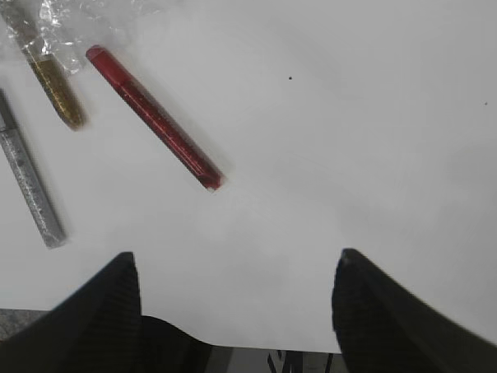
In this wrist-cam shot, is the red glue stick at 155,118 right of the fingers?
no
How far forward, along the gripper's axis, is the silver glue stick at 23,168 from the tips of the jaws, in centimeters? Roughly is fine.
19 cm
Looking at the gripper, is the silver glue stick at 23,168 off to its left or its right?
left
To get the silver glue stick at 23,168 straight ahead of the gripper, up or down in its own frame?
down
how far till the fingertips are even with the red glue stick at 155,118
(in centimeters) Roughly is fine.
17 cm
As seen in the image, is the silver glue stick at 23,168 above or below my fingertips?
above
